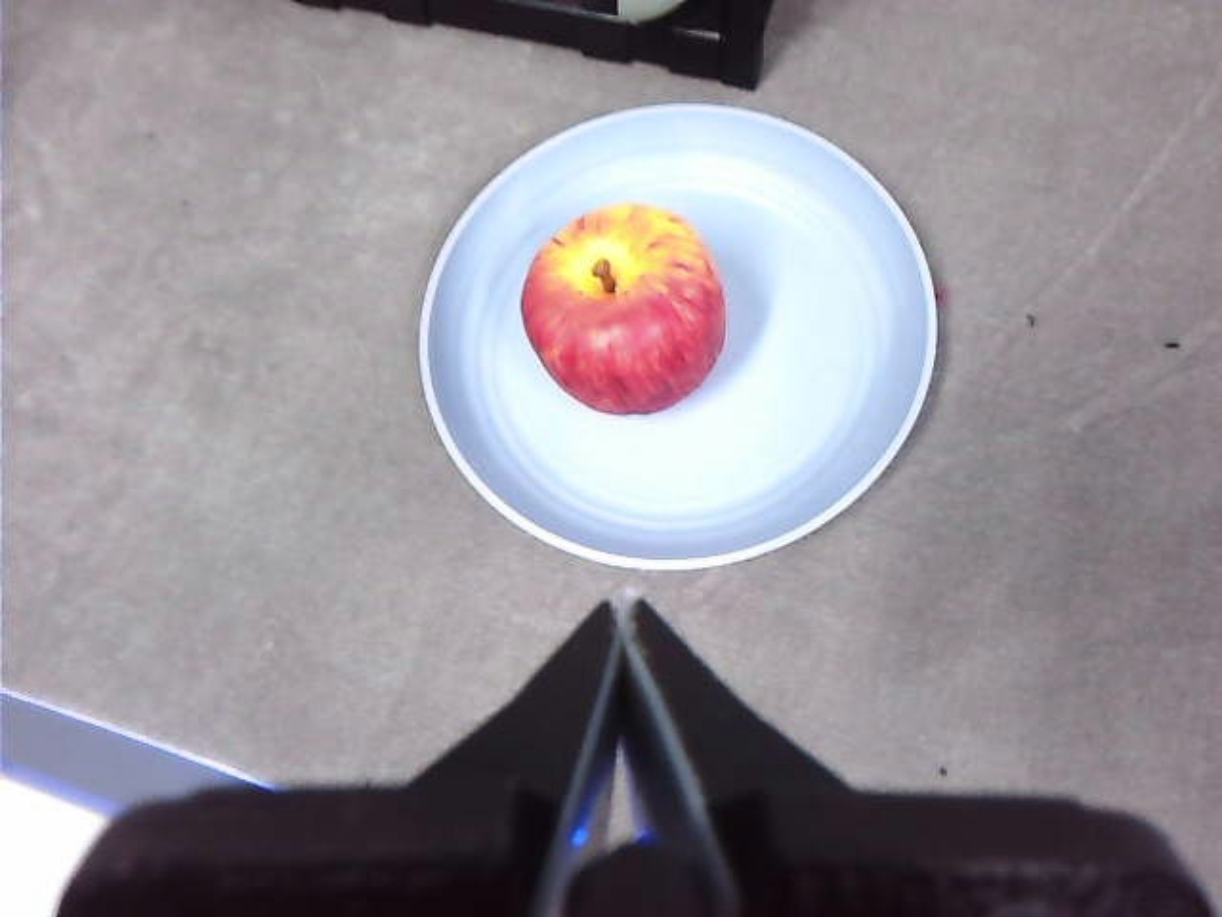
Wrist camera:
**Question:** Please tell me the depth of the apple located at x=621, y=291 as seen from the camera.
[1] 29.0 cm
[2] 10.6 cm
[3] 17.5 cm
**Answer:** [1]

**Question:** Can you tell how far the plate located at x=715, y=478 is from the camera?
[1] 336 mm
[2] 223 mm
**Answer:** [1]

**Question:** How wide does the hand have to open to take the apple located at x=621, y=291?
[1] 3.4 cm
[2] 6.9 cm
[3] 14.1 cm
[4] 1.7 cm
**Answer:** [2]

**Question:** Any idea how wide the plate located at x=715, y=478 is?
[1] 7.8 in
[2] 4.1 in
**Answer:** [1]

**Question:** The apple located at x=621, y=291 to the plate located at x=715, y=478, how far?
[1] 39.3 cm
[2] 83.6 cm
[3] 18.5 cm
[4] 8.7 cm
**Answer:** [4]

